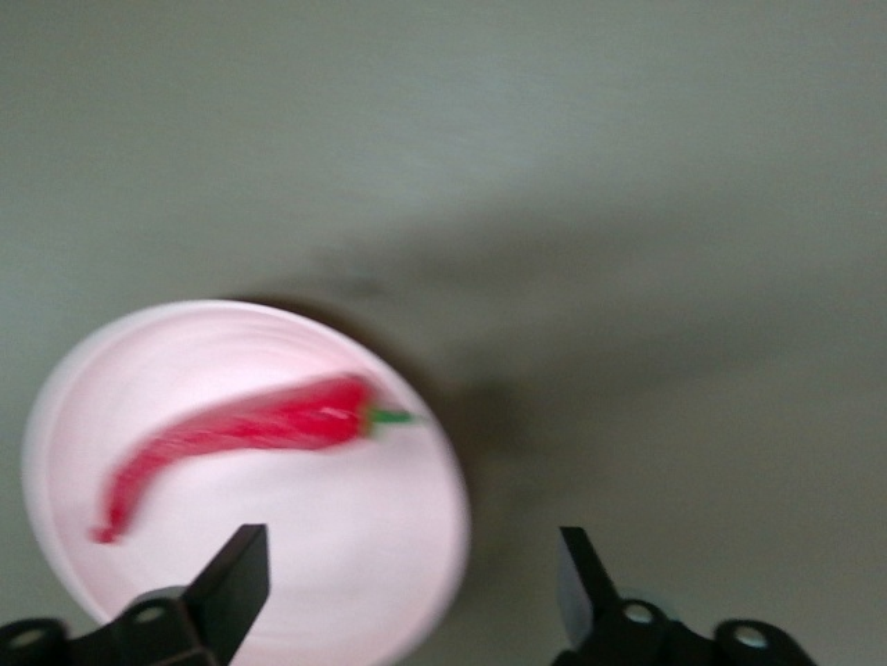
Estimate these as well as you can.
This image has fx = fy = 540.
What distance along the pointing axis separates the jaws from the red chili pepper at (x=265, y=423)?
7 centimetres.
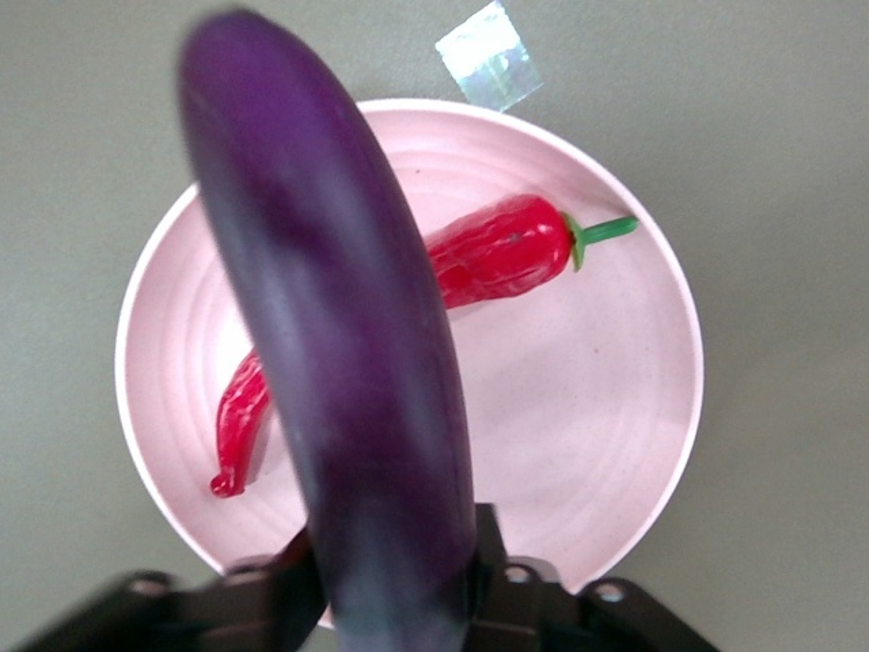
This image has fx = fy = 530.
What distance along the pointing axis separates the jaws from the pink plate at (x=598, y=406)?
3 centimetres.
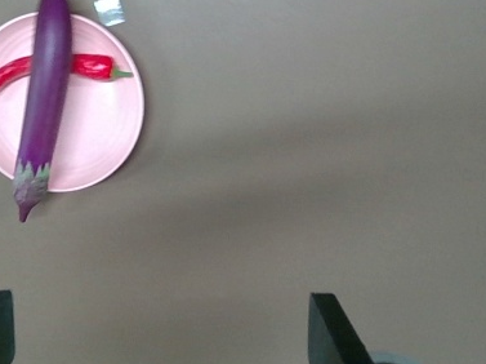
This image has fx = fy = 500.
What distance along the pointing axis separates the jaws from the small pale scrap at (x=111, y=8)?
40 centimetres.
